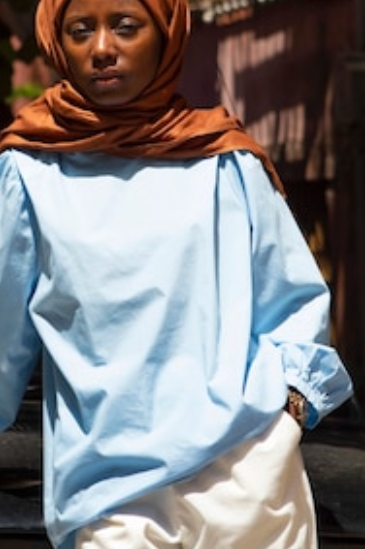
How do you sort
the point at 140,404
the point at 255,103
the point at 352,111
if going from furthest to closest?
1. the point at 255,103
2. the point at 352,111
3. the point at 140,404

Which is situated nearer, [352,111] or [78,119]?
[78,119]

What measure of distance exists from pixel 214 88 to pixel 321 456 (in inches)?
429

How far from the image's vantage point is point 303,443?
5045 millimetres

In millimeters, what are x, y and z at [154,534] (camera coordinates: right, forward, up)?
(-47, 3852, -432)

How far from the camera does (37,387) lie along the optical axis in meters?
5.04

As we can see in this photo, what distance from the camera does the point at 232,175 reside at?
13.2 feet

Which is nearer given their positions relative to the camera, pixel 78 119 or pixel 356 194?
pixel 78 119

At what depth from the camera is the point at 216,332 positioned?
389cm

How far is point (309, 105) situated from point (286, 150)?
0.39 metres

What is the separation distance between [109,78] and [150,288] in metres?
0.38

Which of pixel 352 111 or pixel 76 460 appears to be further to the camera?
pixel 352 111

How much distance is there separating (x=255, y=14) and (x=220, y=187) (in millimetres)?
10345

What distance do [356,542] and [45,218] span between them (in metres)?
0.82

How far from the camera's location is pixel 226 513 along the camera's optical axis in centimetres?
382

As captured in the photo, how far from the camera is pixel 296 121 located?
13441mm

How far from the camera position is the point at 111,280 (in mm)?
3901

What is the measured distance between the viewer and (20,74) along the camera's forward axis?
861 inches

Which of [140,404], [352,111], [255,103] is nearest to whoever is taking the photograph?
[140,404]

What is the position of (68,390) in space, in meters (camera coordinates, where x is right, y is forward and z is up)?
(-0.19, 3.96, -0.20)

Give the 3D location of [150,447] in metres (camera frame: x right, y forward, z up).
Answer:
(-0.05, 3.83, -0.29)

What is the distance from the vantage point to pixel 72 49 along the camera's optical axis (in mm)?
4003

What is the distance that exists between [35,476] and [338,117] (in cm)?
813
